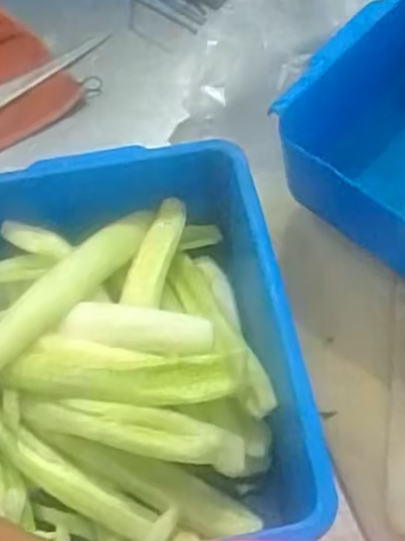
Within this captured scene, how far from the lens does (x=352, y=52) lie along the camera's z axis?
1.793ft

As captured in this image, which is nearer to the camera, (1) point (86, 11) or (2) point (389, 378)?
(2) point (389, 378)

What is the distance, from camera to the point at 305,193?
54.8 cm

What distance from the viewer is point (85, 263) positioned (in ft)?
1.800

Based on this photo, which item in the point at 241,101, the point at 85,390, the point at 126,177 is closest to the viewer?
the point at 85,390

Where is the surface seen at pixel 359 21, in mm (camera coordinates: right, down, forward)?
(122, -194, 547)

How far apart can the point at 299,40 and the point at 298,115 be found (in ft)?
0.371

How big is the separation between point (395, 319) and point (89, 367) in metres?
0.224

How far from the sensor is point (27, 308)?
0.523m

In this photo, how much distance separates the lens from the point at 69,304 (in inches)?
21.04

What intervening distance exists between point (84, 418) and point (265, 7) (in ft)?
1.176

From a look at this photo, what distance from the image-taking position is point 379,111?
0.592 m

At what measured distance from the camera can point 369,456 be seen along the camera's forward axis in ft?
1.649

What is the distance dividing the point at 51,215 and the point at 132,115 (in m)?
0.159

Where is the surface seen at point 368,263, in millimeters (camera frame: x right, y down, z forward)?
(129, -5, 558)

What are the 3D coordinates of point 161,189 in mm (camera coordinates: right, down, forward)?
(-32, -63, 563)

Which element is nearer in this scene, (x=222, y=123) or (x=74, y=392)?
(x=74, y=392)

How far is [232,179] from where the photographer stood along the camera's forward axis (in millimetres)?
538

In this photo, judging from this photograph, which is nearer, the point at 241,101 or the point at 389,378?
the point at 389,378

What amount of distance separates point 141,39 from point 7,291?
0.315 m

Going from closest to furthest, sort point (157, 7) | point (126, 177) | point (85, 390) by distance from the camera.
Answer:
point (85, 390) < point (126, 177) < point (157, 7)

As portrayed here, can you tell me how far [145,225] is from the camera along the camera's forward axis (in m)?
0.573

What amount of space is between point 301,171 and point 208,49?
0.170 metres
